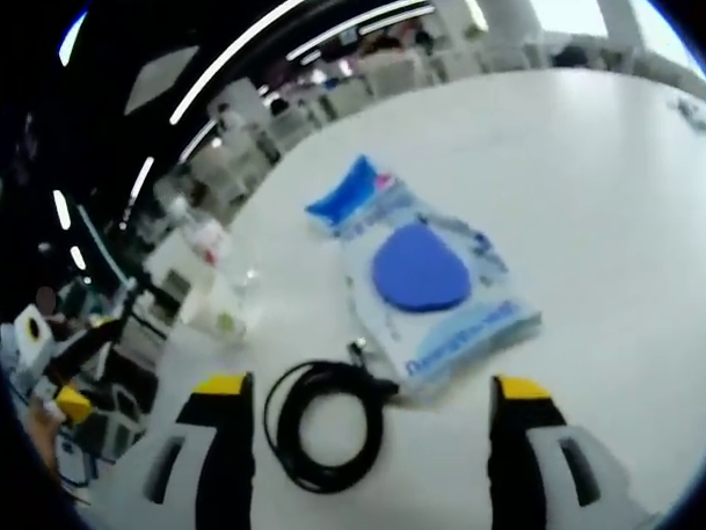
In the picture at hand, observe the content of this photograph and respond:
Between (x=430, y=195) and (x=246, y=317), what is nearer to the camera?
(x=430, y=195)

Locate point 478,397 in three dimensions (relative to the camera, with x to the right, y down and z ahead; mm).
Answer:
(81, 87, 130)

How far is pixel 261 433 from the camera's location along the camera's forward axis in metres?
0.187

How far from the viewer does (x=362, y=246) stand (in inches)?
10.65

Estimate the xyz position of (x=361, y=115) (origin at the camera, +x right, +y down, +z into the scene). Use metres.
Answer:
(0.022, -0.562, 0.803)

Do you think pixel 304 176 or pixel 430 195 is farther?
pixel 304 176

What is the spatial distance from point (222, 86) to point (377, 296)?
214.94 inches

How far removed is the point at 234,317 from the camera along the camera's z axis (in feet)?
0.874

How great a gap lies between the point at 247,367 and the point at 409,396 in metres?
0.196

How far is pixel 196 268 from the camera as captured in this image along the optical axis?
5.596ft

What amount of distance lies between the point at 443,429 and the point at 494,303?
0.096 m

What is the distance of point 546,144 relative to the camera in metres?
0.240

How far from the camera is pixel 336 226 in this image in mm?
323

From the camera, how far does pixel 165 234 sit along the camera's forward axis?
3.969 metres

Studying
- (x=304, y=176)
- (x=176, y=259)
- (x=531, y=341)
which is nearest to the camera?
(x=531, y=341)

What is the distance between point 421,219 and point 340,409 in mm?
201

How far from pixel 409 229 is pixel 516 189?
0.440 feet

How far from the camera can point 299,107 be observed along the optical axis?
248.0 centimetres

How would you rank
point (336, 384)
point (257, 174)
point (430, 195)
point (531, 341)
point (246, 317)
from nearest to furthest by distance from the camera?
point (531, 341) < point (336, 384) < point (430, 195) < point (246, 317) < point (257, 174)

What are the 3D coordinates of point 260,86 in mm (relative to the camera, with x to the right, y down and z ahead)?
(-1916, -3561, 3718)

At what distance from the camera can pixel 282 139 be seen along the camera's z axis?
2.554 m

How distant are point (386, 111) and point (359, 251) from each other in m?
0.634
